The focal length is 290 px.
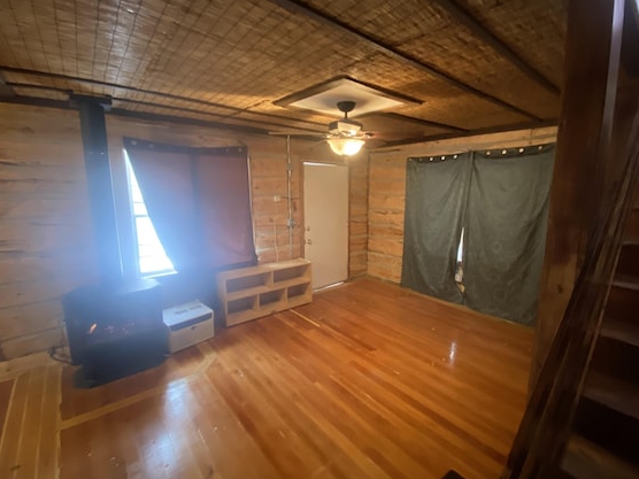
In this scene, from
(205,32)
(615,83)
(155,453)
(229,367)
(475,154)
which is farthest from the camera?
(475,154)

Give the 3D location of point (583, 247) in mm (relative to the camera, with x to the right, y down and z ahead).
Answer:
(998, 30, 1032)

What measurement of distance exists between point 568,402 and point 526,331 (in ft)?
9.38

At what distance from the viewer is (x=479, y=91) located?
2.22 meters

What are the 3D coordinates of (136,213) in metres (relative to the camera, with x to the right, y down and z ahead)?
(-1.96, -0.29, 3.28)

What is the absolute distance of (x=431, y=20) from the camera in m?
1.28

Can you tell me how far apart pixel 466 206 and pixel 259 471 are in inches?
144

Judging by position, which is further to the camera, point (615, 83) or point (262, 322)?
point (262, 322)

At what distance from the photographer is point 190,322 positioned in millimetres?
3201

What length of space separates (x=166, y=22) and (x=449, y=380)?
10.2 feet

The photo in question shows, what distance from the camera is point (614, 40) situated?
957mm

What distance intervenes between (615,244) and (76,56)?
305cm

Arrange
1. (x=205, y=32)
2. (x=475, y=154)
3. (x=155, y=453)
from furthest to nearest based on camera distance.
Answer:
1. (x=475, y=154)
2. (x=155, y=453)
3. (x=205, y=32)

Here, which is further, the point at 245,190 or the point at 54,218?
the point at 245,190

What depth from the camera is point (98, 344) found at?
2.63 m

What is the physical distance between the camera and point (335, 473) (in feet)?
5.64

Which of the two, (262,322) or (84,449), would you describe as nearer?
(84,449)

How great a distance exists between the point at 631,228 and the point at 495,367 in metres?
1.66

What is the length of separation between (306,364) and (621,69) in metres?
3.76

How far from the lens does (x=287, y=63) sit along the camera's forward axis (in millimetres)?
1785

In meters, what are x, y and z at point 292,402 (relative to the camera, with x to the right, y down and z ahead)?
(-0.20, 1.28, 2.32)

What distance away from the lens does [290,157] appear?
4291 millimetres

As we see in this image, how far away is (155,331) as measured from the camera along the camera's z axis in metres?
2.90
